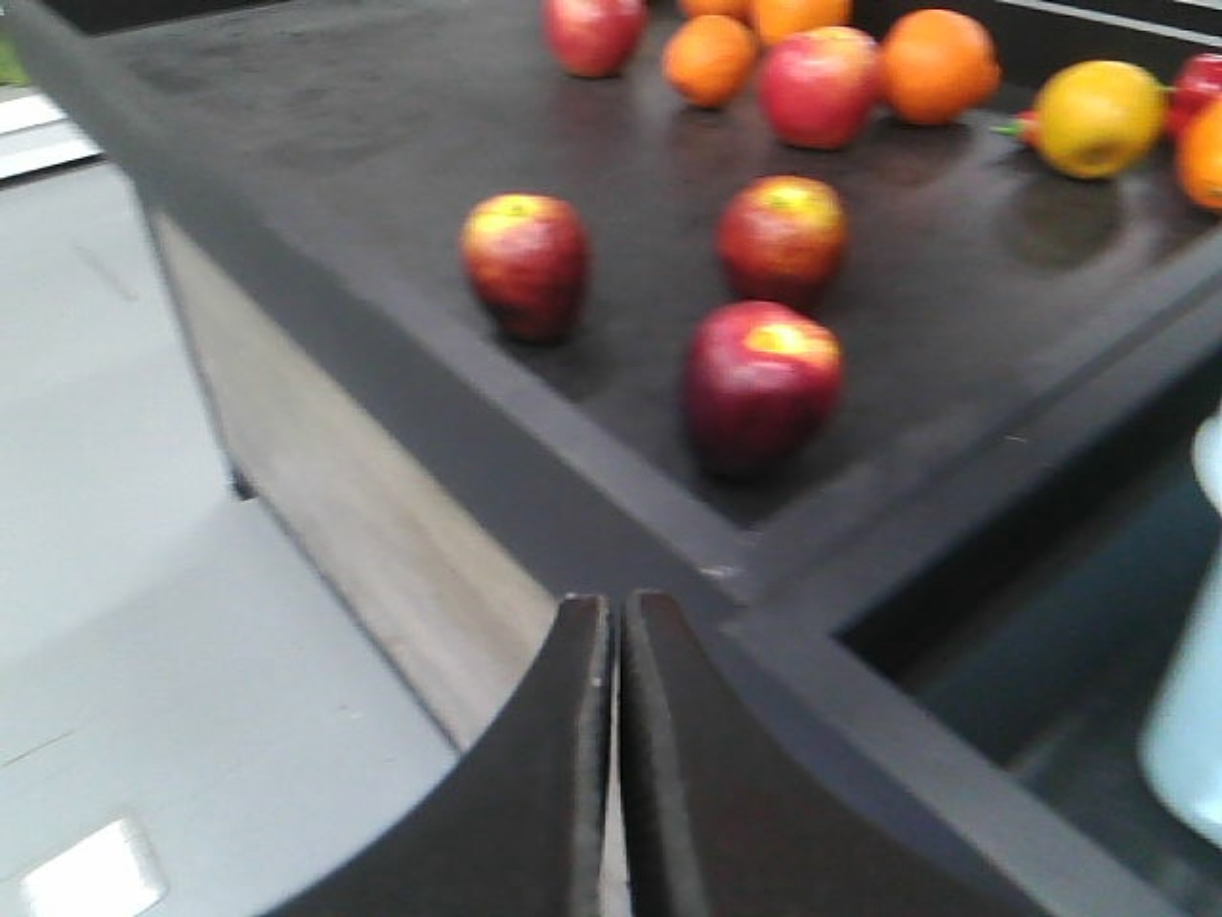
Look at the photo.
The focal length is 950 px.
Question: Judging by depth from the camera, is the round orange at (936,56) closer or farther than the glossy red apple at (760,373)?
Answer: farther

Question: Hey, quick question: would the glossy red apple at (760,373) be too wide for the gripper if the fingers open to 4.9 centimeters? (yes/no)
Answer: yes

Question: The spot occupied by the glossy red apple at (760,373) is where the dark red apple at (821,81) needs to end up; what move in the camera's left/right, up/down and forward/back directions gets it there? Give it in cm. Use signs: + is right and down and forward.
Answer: [-10.3, +25.1, -34.1]

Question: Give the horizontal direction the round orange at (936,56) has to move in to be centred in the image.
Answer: left

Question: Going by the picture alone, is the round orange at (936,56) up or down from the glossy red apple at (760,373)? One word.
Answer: up

